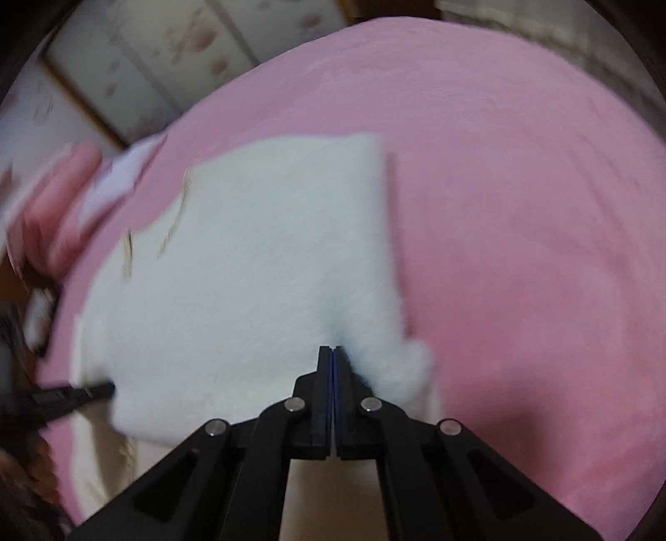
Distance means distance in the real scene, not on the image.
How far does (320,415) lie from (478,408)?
8.0cm

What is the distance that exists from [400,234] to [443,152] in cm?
9.7

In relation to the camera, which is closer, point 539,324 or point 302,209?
point 539,324

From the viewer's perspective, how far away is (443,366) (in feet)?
0.37

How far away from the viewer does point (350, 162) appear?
184mm

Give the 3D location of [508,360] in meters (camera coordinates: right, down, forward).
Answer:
(0.090, 0.038, 0.105)

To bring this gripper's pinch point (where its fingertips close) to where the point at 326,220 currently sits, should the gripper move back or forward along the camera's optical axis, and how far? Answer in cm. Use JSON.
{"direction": "forward", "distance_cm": 3.8}

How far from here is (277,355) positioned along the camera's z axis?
138 millimetres

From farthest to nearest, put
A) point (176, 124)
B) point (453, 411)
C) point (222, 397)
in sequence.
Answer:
point (176, 124) > point (222, 397) > point (453, 411)

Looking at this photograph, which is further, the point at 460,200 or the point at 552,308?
the point at 460,200

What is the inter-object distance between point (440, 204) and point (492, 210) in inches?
1.48

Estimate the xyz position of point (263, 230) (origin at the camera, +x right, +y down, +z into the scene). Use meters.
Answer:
(-0.054, -0.043, 0.187)

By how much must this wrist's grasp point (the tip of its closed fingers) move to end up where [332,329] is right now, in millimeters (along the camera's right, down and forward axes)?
(-2, -14, 3)

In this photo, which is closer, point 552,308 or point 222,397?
point 552,308

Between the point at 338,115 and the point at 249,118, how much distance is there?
25.2 centimetres

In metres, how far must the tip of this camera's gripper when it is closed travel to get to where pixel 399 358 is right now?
0.03

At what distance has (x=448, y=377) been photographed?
0.365 feet

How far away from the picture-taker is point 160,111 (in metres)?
1.40

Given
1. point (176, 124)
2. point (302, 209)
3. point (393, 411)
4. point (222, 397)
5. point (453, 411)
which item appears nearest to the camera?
point (393, 411)

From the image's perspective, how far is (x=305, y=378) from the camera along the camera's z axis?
0.321ft

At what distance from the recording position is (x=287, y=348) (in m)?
0.14

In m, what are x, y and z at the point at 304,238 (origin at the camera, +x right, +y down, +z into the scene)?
(-0.019, -0.032, 0.168)

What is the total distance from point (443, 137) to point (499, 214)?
96 mm

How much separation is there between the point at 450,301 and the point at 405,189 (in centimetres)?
8.8

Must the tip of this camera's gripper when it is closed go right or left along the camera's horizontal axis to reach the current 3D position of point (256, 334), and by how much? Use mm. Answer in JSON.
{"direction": "left", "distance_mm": 48}

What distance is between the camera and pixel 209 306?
175mm

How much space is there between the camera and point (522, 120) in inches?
6.37
